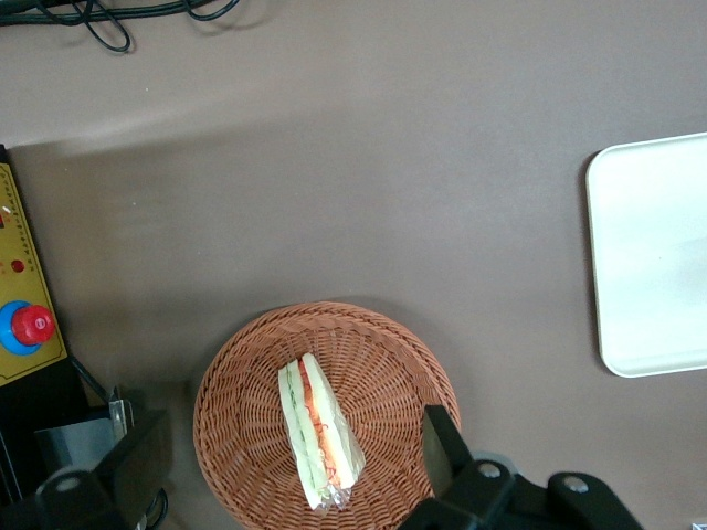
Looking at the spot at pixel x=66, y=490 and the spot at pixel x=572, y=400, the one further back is the spot at pixel x=572, y=400.
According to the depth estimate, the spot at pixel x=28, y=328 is 44.6 centimetres from the camera.
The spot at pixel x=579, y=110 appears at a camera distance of 47.0 centimetres.
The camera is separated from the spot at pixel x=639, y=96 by 46.7 centimetres.
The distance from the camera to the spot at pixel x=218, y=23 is 47.1 centimetres.
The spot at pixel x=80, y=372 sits 50.4 centimetres from the camera.
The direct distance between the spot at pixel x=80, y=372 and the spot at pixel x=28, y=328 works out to 8.5 centimetres.
